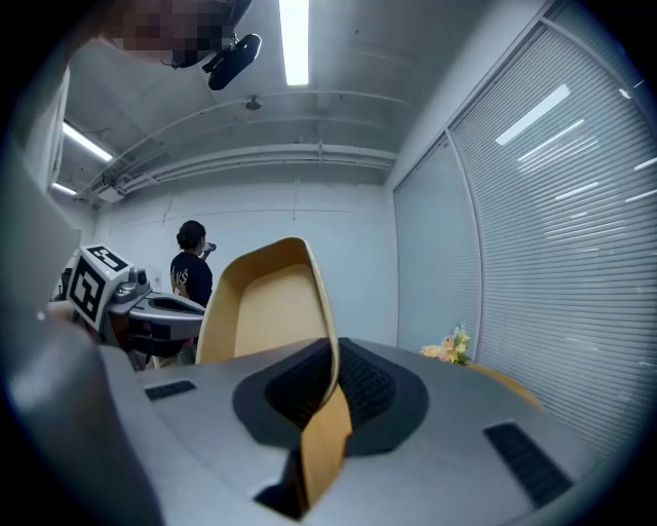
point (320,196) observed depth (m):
2.2
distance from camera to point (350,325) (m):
1.9
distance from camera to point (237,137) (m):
1.9
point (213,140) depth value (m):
1.9
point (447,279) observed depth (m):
1.1
